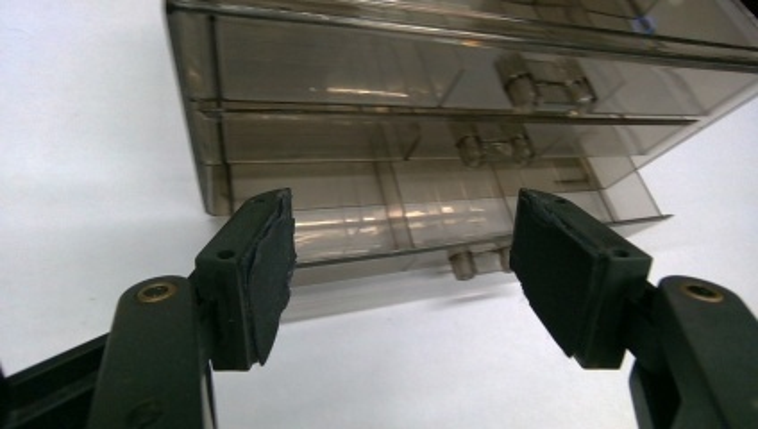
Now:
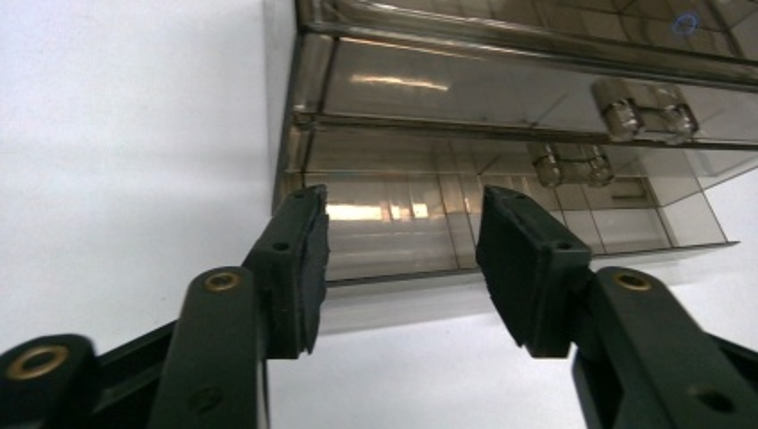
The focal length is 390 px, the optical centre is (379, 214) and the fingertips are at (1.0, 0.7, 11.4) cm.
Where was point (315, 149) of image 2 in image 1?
[228, 138]
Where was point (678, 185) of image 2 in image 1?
[614, 165]
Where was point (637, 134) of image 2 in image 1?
[537, 106]
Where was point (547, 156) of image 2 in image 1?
[468, 137]
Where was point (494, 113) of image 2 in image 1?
[399, 93]
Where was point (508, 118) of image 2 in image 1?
[414, 98]
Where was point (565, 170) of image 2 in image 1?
[487, 151]
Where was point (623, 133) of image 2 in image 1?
[523, 105]
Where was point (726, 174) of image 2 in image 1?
[653, 151]
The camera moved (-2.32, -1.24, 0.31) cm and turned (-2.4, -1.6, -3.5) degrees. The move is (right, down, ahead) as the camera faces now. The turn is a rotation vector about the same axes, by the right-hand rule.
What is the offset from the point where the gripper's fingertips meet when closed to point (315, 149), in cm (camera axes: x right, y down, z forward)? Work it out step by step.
Same point in image 1: (228, 138)
Lens distortion: small
With the camera's turn undone = (228, 138) rotated by (2.4, 1.6, 3.5) degrees = (244, 113)
Shift in x = 244 − 315 = -71 px
Pixels from centre = 244 − 379 = -135 px
Depth = (focal length × move right − pixels from centre × move ahead) ÷ shift = (390 × (-2.32) − (-135) × 0.31) ÷ (-71) = (-904.8 − (-41.85)) ÷ (-71) = -862.95 ÷ (-71) = 12.2 cm
Right of the camera = (x − centre x) × depth ÷ focal length = (315 − 379) × 12.2 ÷ 390 = -2.0 cm
Down from the camera = (y − centre y) × depth ÷ focal length = (149 − 214) × 12.2 ÷ 390 = -2.0 cm
From the fingertips = (right, down, depth) − fingertips = (-2.0, -2.0, 12.2) − (1.0, 0.7, 11.4) = (-3.0, -2.7, 0.8) cm
Would closing now pinch that exact spot? no
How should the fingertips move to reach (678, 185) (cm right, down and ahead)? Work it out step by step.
Same point in image 1: (614, 165)
Lens distortion: small
With the camera's turn undone = (614, 165) rotated by (2.4, 1.6, 3.5) degrees = (634, 162)
Shift in x = 634 − 678 = -44 px
Pixels from centre = 634 − 379 = 255 px
Depth = (focal length × move right − pixels from centre × move ahead) ÷ shift = (390 × (-2.32) − 255 × 0.31) ÷ (-44) = (-904.8 − 79.05) ÷ (-44) = -983.85 ÷ (-44) = 22.4 cm
Right of the camera ≈ 17.4 cm
Down from the camera ≈ -1.7 cm
From the fingertips = (right, down, depth) − fingertips = (17.4, -1.7, 22.4) − (1.0, 0.7, 11.4) = (16.4, -2.4, 11.0) cm
Would closing now pinch that exact spot? no
